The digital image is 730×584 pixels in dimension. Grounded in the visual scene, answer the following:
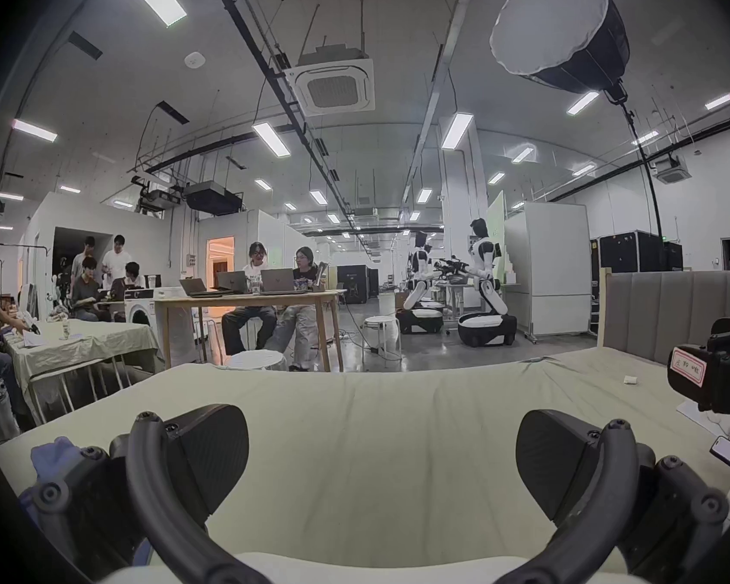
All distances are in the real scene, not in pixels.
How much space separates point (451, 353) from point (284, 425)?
2.303m

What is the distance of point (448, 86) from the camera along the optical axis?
3779mm

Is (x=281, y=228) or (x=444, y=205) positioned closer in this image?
(x=444, y=205)

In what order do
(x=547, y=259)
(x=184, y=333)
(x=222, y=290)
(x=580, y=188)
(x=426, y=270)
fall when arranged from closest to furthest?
(x=222, y=290) → (x=184, y=333) → (x=547, y=259) → (x=426, y=270) → (x=580, y=188)

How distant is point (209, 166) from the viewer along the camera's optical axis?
244.08 inches

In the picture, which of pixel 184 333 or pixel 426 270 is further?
pixel 426 270

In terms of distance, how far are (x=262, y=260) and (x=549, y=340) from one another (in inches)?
141.89

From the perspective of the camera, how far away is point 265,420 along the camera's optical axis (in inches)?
20.97

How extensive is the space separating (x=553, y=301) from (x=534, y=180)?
7089 millimetres

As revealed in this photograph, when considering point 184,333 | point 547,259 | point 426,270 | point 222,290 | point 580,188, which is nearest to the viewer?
point 222,290

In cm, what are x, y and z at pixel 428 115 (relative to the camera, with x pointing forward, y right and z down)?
(392.6, 118.8, -350.1)

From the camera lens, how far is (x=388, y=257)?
8.655 meters

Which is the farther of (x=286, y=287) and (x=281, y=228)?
(x=281, y=228)

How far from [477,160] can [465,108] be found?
1.397 m

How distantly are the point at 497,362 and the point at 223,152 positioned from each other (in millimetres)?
8455

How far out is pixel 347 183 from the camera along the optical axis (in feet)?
29.120

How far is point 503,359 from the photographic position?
2.095 m

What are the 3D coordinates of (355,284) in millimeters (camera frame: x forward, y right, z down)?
(8232, -328, -268)

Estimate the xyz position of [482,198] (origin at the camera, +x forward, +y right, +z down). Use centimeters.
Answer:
(525.5, 283.5, -231.2)

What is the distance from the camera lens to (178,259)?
5813 millimetres

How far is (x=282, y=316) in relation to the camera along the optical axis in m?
2.461

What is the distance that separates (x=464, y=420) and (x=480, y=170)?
249.49 inches

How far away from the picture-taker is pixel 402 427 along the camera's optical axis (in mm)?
503
